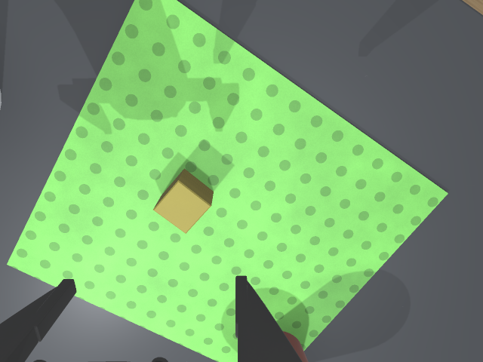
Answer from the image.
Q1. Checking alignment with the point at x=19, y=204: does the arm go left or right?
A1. Left

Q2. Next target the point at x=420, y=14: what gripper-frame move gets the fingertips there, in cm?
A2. 17.2 cm right / 13.4 cm up / 12.5 cm forward

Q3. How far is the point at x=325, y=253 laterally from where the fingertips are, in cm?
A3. 11.9 cm right

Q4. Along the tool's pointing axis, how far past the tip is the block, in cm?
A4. 8.8 cm

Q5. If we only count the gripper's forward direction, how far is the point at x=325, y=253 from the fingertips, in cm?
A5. 12.1 cm

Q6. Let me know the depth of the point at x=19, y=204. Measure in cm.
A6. 26.5 cm

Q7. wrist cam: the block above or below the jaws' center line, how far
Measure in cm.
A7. 0.5 cm up

